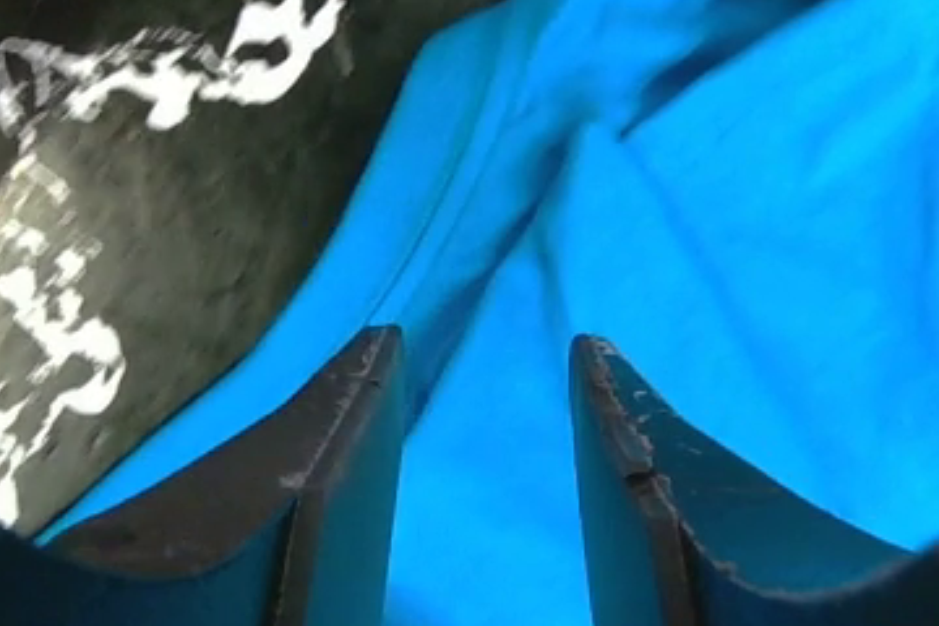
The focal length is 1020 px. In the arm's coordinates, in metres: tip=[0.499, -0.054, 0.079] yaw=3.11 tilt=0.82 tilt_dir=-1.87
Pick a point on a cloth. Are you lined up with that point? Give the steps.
Cloth: pixel (731, 147)
Where the gripper would land if it went straight down: (412, 308)
Offset right in the image ~ 0.064 m
Offset up in the image ~ 0.033 m
Image right, in the arm's axes = (cos(yaw), sin(yaw)) = (cos(3.11), sin(3.11)) = (-1.000, 0.032)
Image up, in the arm's axes = (-sin(yaw), cos(yaw)) = (-0.032, -1.000)
Move = offset right * image right + offset up * image up = 0.064 * (-1.000, 0.032) + 0.033 * (-0.032, -1.000) = (-0.065, -0.031) m
New position = tip + move = (0.499, -0.054) + (-0.065, -0.031) = (0.434, -0.085) m
Distance to move = sqrt((-0.065)**2 + (-0.031)**2) = 0.072 m
Lined up (within 0.02 m)? 0.072 >= 0.02, so no
